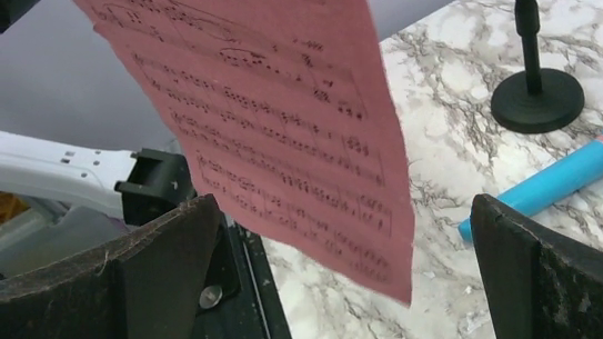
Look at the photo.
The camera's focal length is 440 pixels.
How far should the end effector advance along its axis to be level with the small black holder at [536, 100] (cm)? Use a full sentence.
The along-axis distance from the fingertips to the small black holder at [536, 100] works out to 30.3 cm.
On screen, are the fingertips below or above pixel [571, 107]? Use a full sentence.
The fingertips appear below pixel [571, 107] in the camera image.
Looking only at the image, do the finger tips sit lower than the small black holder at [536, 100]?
Yes.
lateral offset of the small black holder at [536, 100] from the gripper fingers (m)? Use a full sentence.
The horizontal offset in the image from the tool tip to the small black holder at [536, 100] is 0.224 m to the right.
